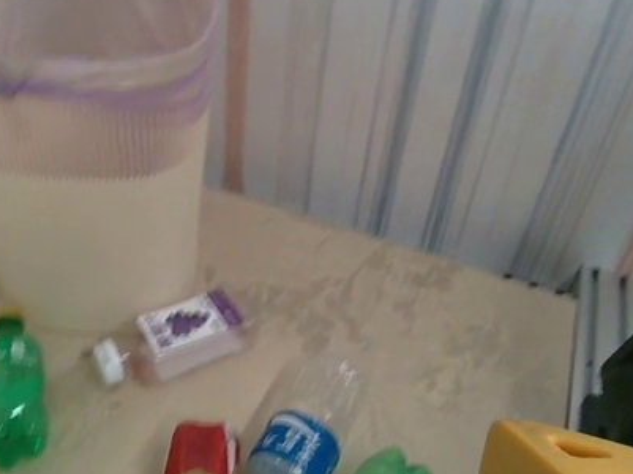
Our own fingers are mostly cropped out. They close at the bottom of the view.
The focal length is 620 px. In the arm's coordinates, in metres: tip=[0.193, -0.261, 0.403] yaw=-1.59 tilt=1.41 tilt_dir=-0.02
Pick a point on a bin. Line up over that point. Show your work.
Bin: pixel (67, 168)
Going straight down, the gripper lands: below the image
Offset right in the image ≈ -0.133 m
Offset up in the image ≈ 0.390 m
Image right, in the arm's axes = (cos(yaw), sin(yaw)) = (cos(-1.59), sin(-1.59)) = (-0.019, -1.000)
Image up, in the arm's axes = (-sin(yaw), cos(yaw)) = (1.000, -0.019)
Move = offset right × image right + offset up × image up = -0.133 × (-0.019, -1.000) + 0.390 × (1.000, -0.019) = (0.393, 0.126) m
Goal = tip + move = (0.193, -0.261) + (0.393, 0.126) = (0.586, -0.135) m
Distance to move = √(0.393² + 0.126²) = 0.413 m
Already lined up (within 0.02 m)? 0.413 ≥ 0.02, so no
